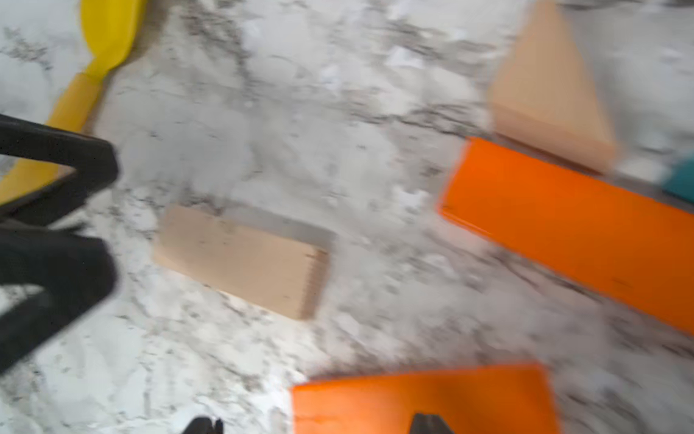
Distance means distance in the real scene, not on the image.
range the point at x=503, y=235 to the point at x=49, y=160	152mm
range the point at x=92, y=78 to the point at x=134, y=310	140mm
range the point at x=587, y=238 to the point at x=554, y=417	49mm
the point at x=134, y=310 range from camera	203mm
